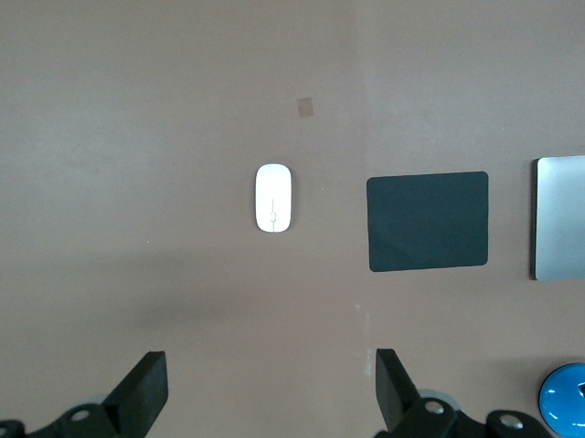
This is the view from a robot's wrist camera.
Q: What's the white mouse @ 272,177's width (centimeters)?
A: 5.7 centimeters
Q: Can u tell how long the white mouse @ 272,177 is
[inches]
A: 4.5 inches
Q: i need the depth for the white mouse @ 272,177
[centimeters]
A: 58.3 centimeters
